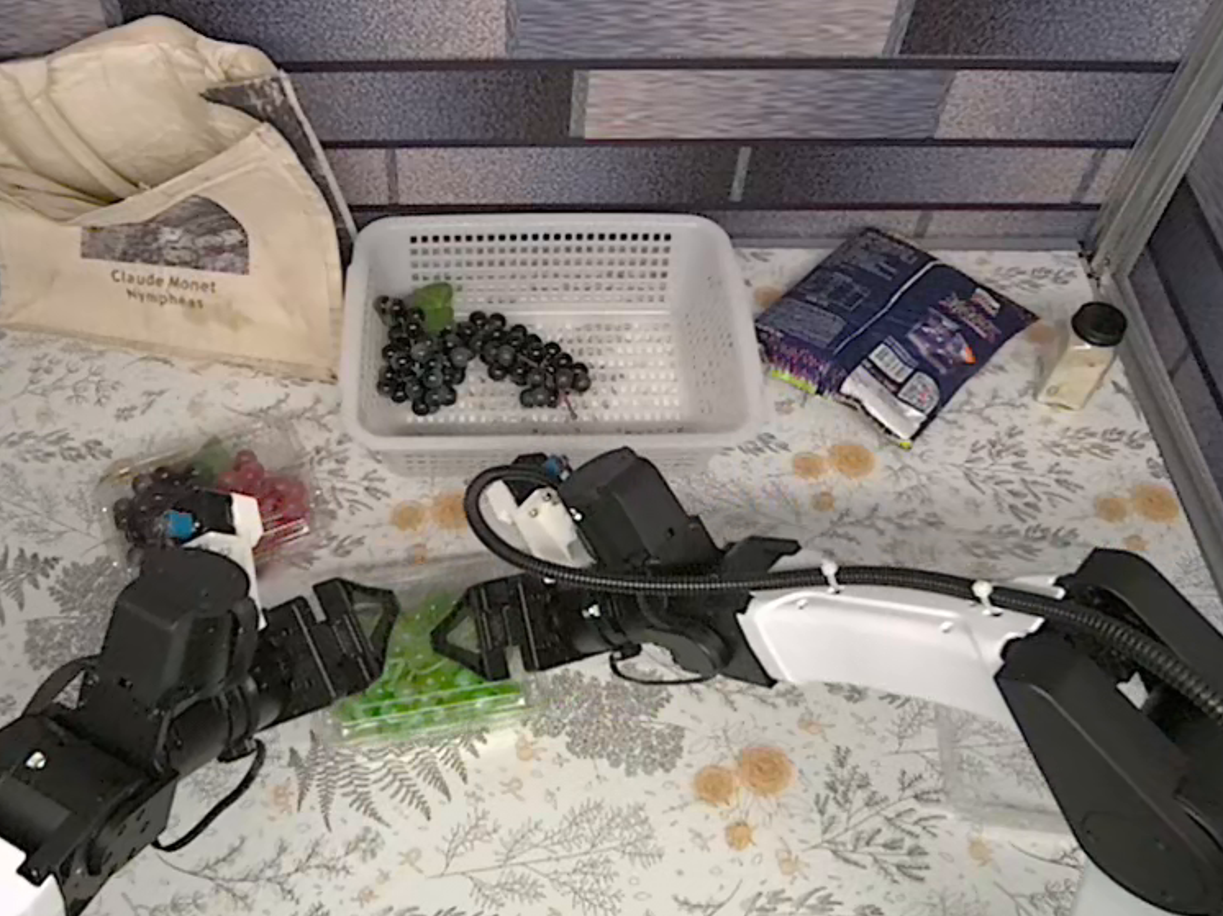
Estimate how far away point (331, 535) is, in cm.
102.3
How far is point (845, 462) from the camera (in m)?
1.07
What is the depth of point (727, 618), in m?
0.67
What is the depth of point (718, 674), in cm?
68.9
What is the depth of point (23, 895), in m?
0.51
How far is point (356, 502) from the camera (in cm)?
104.5
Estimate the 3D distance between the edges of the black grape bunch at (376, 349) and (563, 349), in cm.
17.6
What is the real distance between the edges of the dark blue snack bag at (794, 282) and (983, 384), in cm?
19.7
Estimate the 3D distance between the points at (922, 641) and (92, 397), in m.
0.81
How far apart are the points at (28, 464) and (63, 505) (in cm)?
5.8
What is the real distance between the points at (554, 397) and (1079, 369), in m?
0.47
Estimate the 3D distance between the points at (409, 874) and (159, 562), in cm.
37.0
